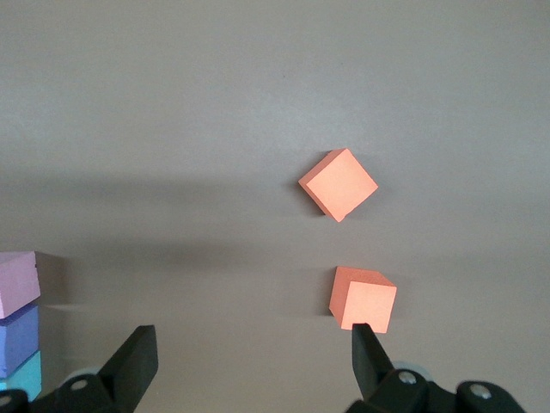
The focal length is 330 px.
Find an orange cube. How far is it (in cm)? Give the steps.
Position in the image: (363, 294)
Edge pixels: (332, 295), (392, 306)
Apparent size = √((392 − 332)² + (306 − 295)²) = 61 px
Actual size ≈ 7.6 cm
Distance = focal length × actual size / apparent size = 330 × 7.6 / 61 = 41.1 cm
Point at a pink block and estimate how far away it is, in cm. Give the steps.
Position in the image: (20, 288)
Edge pixels: (20, 252), (20, 307)
Apparent size = 307 − 252 = 55 px
Actual size ≈ 6.4 cm
Distance = focal length × actual size / apparent size = 330 × 6.4 / 55 = 38.4 cm
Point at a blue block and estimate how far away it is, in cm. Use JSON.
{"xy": [18, 327], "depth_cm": 38.9}
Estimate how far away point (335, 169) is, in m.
0.37
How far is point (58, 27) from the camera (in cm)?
37.9
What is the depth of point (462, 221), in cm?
46.0
